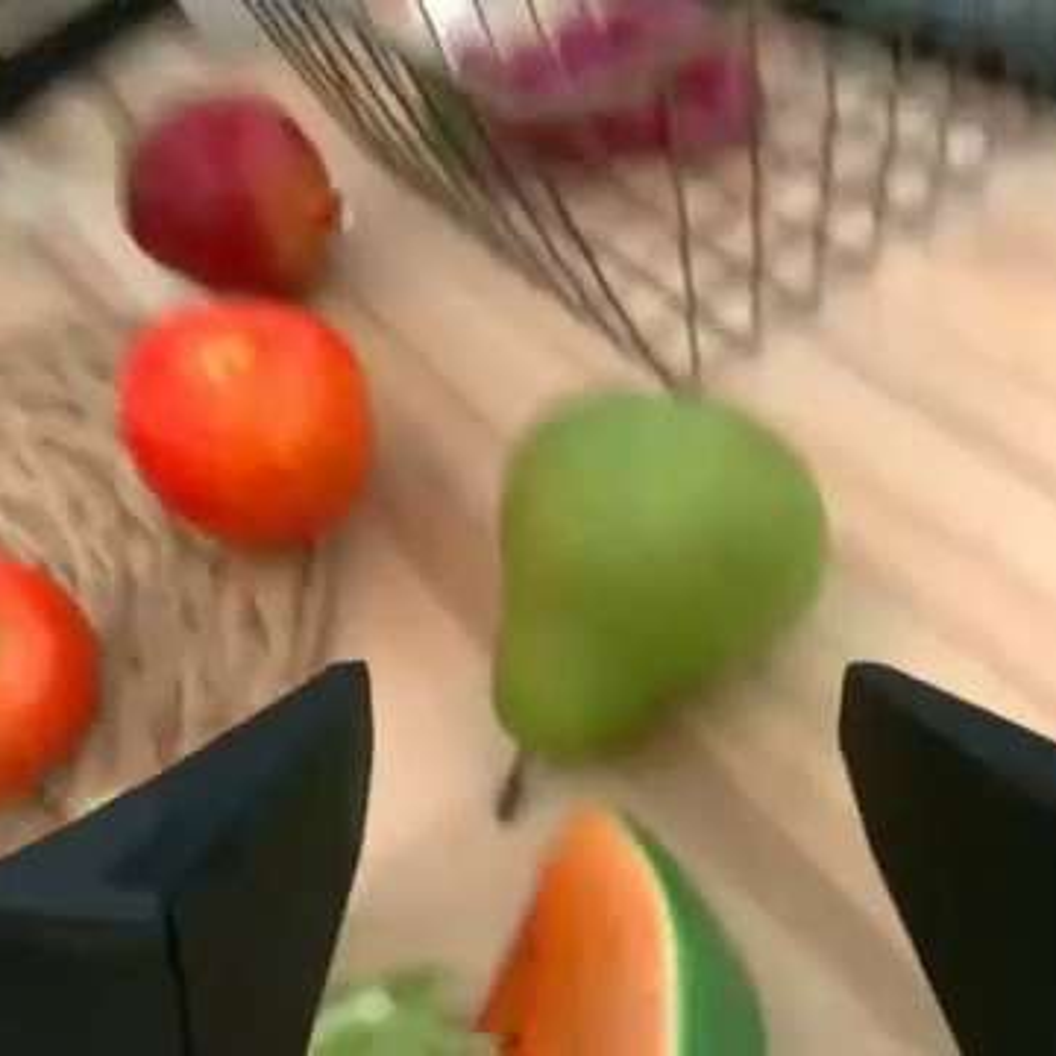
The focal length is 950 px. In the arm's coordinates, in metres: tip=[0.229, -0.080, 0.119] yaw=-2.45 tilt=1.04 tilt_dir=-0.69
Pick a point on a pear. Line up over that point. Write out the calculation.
Pear: pixel (664, 532)
Where the gripper would land: (761, 963)
Gap right in the image ≈ -0.002 m
Gap up in the image ≈ 0.072 m
Image right, in the arm's axes = (cos(yaw), sin(yaw)) = (cos(-2.45), sin(-2.45)) = (-0.770, -0.638)
Image up, in the arm's axes = (-sin(yaw), cos(yaw)) = (0.638, -0.770)
Move = gap right × image right + gap up × image up = -0.002 × (-0.770, -0.638) + 0.072 × (0.638, -0.770) = (0.047, -0.054) m
New position = tip + move = (0.229, -0.080) + (0.047, -0.054) = (0.276, -0.134) m
Distance to move = √(0.047² + (-0.054)²) = 0.072 m
Lined up already (within 0.02 m)? 0.072 ≥ 0.02, so no
